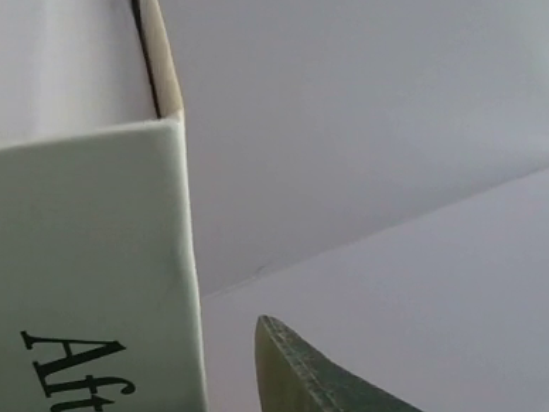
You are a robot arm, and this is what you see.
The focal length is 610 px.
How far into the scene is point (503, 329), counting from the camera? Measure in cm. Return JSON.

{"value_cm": 88.8}

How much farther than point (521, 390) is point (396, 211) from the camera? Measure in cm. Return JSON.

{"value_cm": 14.4}

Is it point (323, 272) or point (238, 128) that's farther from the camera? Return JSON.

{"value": "point (323, 272)"}

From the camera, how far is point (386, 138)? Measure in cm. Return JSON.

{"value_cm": 83.8}

